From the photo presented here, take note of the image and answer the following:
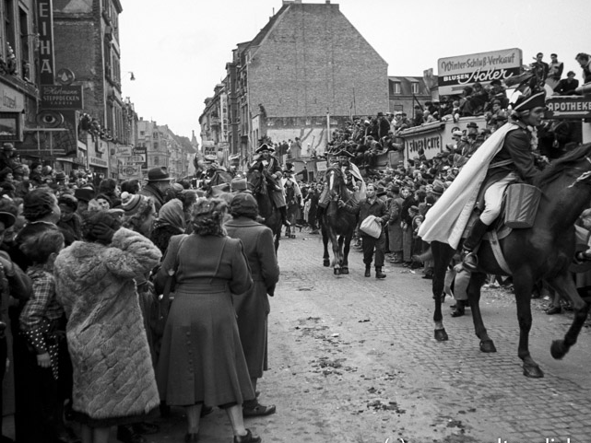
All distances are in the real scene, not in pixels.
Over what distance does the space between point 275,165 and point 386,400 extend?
980cm

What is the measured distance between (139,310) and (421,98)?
70.9 meters

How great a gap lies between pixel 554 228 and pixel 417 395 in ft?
8.01

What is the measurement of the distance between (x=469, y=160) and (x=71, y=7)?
45.0 metres

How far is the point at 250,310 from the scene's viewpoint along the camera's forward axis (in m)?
5.92

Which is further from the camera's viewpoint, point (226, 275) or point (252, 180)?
point (252, 180)

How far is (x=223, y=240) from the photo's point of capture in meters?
5.26

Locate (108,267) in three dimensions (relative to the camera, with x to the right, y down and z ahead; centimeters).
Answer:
(-127, 31, 464)

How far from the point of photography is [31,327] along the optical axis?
4.81 metres

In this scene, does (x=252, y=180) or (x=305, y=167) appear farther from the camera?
(x=305, y=167)

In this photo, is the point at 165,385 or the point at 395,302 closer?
the point at 165,385

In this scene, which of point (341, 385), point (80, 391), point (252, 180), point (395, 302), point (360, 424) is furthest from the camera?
point (252, 180)

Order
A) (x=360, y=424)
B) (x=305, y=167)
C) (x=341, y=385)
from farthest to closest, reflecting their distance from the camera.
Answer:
(x=305, y=167), (x=341, y=385), (x=360, y=424)

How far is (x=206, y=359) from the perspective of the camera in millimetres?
5116

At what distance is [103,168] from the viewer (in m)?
49.6

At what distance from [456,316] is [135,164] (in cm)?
2855

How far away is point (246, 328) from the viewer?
234 inches

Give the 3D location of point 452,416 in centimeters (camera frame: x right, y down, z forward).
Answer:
(132, 164, 561)

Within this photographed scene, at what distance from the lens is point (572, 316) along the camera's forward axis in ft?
32.2

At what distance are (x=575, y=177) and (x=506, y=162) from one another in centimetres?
84

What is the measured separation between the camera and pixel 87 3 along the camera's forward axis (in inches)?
1856

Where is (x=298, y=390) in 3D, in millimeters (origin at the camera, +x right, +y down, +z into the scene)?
(28, 1650, 6587)

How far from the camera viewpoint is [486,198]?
7661 millimetres
